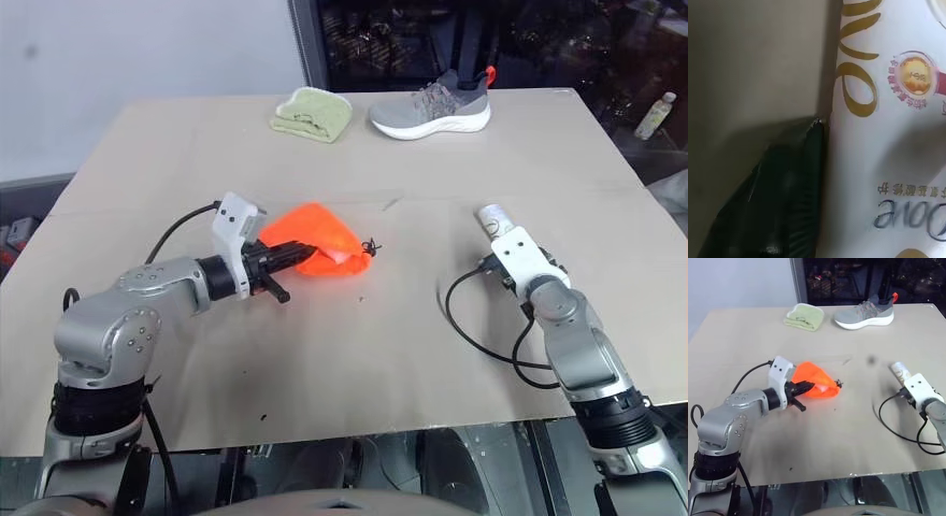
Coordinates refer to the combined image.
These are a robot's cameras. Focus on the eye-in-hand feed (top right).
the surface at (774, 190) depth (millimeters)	70
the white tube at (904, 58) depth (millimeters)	97
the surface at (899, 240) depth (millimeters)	91
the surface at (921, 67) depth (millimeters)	97
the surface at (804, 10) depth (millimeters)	112
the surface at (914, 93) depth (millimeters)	95
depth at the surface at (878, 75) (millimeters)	97
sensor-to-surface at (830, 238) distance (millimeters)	92
